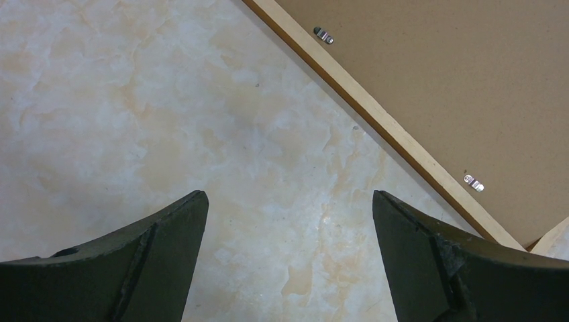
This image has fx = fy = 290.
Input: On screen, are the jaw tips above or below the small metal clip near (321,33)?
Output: Below
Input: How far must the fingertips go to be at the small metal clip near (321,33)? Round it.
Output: Approximately 20 cm
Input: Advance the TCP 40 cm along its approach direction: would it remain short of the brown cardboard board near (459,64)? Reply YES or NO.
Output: NO
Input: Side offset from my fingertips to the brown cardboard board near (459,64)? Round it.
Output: Right: 18 cm
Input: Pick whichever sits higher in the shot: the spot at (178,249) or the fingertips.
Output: The fingertips
